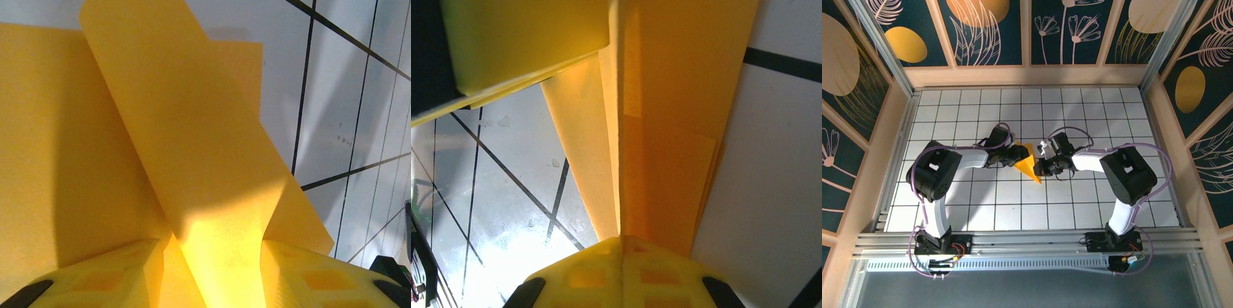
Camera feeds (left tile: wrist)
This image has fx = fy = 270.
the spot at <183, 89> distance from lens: 0.072 m
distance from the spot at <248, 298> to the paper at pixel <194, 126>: 0.065 m
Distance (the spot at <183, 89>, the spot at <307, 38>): 0.103 m
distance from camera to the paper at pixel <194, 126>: 0.074 m
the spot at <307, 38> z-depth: 0.142 m
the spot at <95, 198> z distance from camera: 0.075 m
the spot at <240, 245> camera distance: 0.086 m
